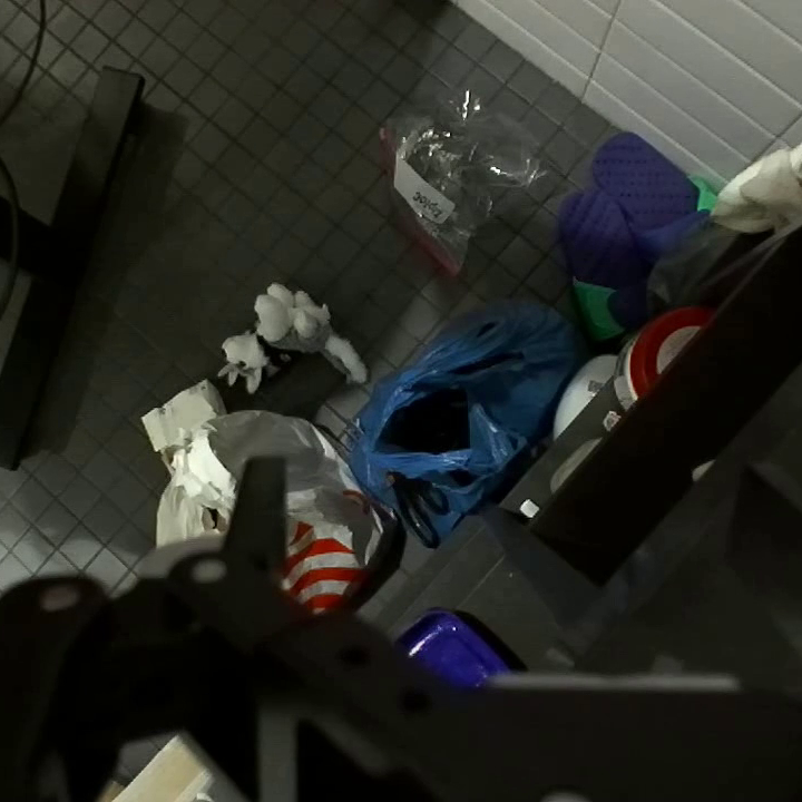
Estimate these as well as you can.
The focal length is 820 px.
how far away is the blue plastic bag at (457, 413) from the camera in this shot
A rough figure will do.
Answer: 99 cm, roughly.
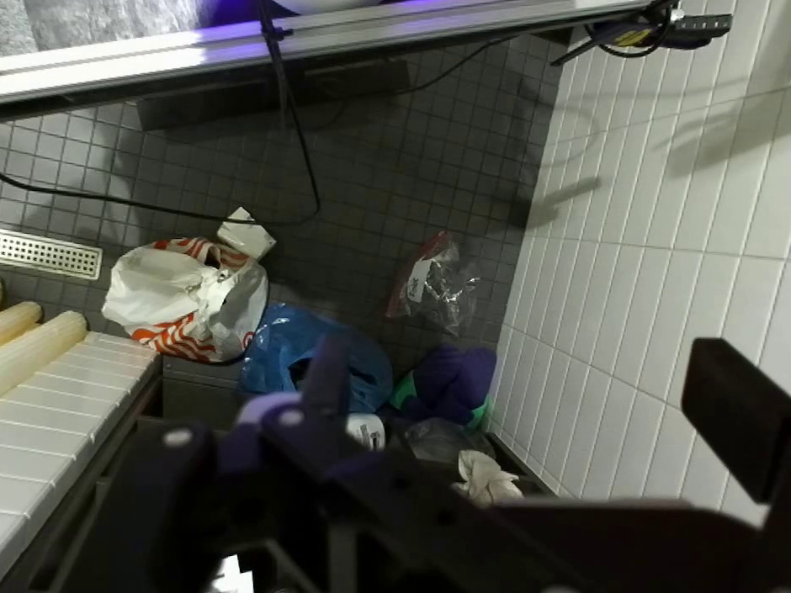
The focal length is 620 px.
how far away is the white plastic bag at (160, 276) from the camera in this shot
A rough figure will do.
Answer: 122 cm, roughly.
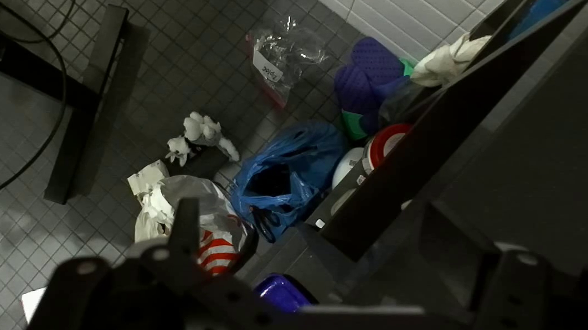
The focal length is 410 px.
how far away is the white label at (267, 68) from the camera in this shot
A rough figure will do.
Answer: 110 cm, roughly.
